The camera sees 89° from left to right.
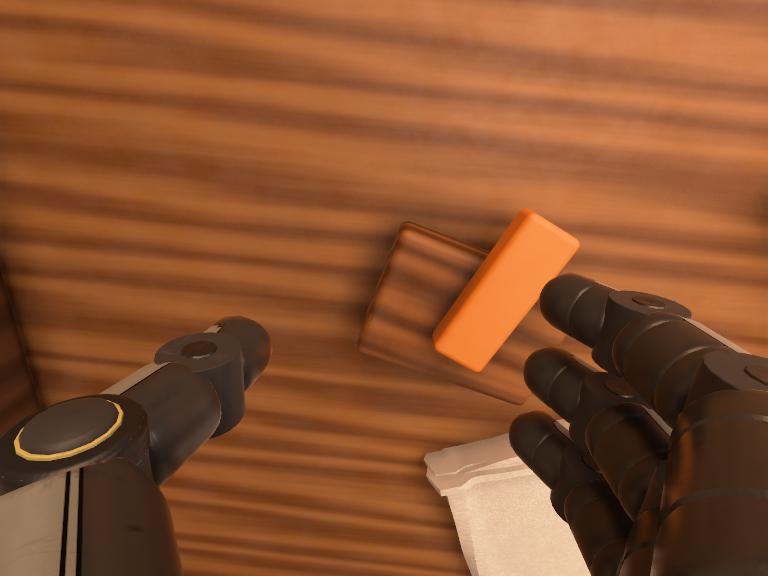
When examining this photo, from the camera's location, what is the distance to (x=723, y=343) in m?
0.092

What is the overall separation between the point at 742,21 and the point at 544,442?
38.8 centimetres

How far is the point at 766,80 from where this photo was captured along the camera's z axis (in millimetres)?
327

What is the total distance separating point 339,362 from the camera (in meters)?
0.441

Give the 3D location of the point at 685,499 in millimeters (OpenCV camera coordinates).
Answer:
(43, 30, 56)

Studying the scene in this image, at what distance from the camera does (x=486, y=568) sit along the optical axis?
0.502 metres

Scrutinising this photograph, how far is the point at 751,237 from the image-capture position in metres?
0.373

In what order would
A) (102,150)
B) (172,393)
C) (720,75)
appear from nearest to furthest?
(172,393)
(720,75)
(102,150)

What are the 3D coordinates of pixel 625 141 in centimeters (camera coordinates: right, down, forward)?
(21.3, -12.9, 34.8)

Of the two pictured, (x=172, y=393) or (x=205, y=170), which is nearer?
(x=172, y=393)

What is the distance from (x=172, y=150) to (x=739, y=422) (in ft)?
1.390

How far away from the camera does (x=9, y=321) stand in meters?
0.419

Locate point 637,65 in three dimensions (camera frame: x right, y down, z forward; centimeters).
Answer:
(21.0, -18.5, 32.7)

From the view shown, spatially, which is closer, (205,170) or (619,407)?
(619,407)

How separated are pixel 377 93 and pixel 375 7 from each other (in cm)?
6.3

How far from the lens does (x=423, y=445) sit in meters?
0.478

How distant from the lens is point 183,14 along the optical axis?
0.328 m

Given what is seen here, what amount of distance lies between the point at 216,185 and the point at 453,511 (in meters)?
0.443

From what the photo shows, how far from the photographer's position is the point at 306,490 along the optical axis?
1.679 ft

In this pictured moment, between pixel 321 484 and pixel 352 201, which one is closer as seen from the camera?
pixel 352 201

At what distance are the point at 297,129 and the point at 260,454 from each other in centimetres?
38.5

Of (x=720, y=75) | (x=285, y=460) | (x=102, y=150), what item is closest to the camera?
(x=720, y=75)
